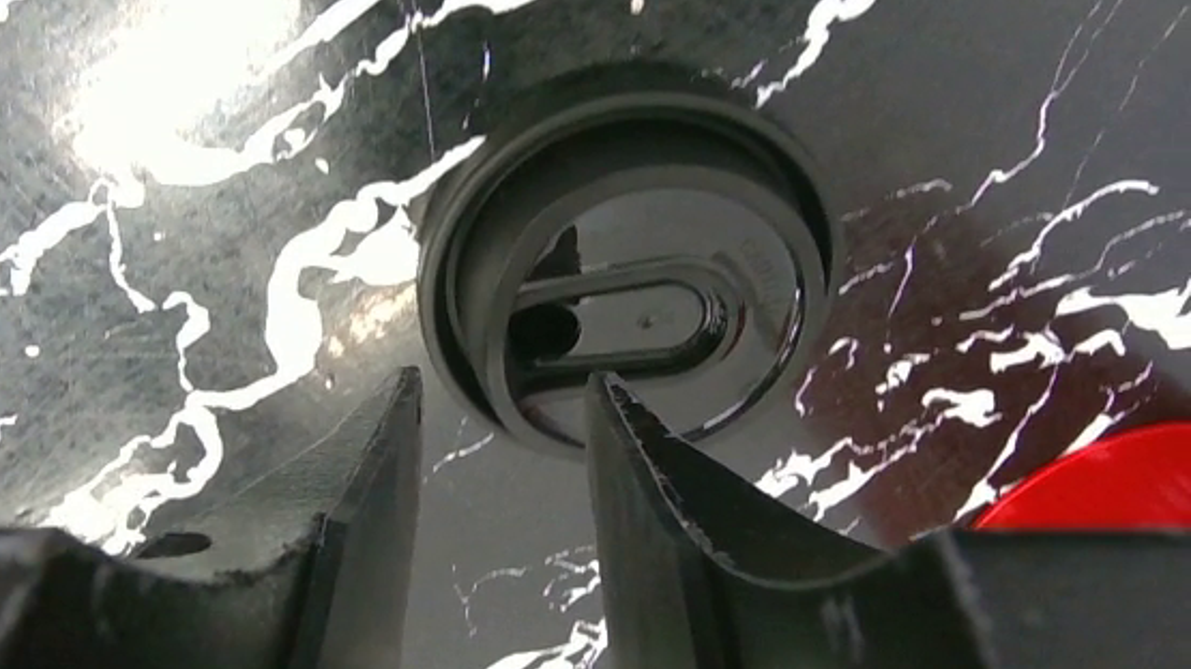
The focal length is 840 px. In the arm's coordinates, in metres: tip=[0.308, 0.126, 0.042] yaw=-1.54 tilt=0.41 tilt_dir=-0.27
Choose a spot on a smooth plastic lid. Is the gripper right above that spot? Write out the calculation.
Smooth plastic lid: at (1127, 483)
Where the gripper would land: (497, 363)
Gap right in the image ≈ 0.166 m
Gap up in the image ≈ -0.062 m
Image right, in the arm's axes = (cos(yaw), sin(yaw)) = (cos(-1.54), sin(-1.54)) = (0.031, -1.000)
Image up, in the arm's axes = (-sin(yaw), cos(yaw)) = (1.000, 0.031)
Move = gap right × image right + gap up × image up = 0.166 × (0.031, -1.000) + (-0.062) × (1.000, 0.031) = (-0.057, -0.168) m
Target = tip + move = (0.308, 0.126) + (-0.057, -0.168) = (0.251, -0.042) m
Distance to move = √((-0.057)² + (-0.168)²) = 0.177 m
Lined up (within 0.02 m)? 0.177 ≥ 0.02, so no
